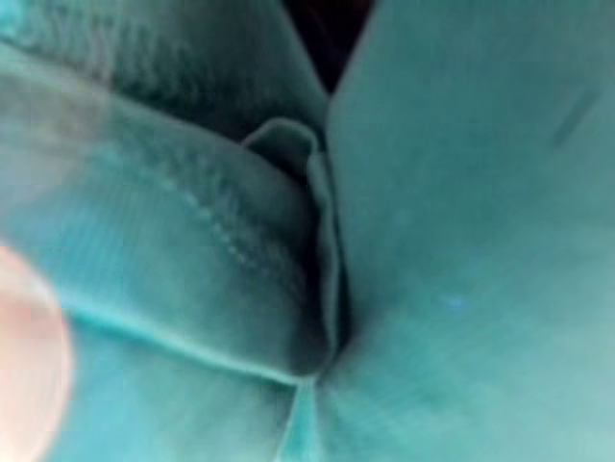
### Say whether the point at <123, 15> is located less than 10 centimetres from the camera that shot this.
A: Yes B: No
A

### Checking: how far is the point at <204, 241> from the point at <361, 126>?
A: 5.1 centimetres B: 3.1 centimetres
B

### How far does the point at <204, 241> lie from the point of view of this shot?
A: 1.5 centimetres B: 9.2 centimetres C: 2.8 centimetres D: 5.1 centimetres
D

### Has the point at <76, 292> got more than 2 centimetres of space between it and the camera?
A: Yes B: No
A

